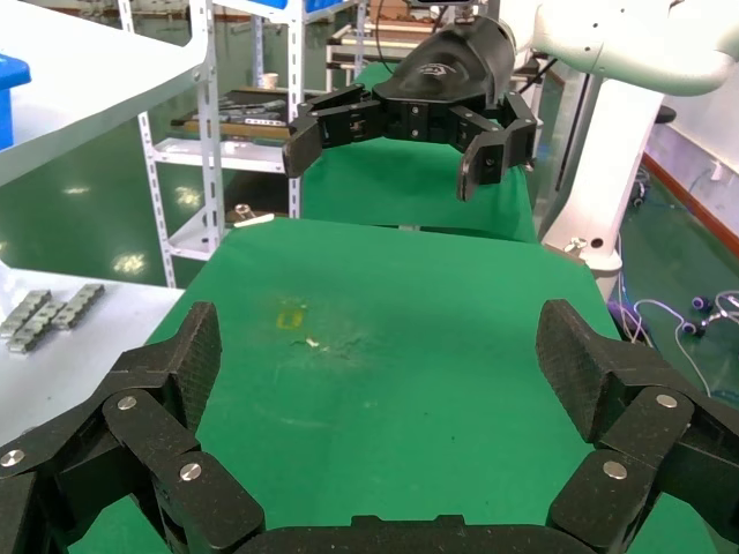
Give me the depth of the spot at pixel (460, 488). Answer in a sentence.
From the lens, the spot at pixel (460, 488) is about 42.7 cm away.
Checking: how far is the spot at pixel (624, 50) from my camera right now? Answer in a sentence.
From the lens, the spot at pixel (624, 50) is about 49.6 cm away.
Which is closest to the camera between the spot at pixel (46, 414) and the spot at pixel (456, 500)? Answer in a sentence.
Looking at the spot at pixel (46, 414) and the spot at pixel (456, 500), what sits nearer the lens is the spot at pixel (456, 500).
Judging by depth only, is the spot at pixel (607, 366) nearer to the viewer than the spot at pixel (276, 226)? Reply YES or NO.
YES
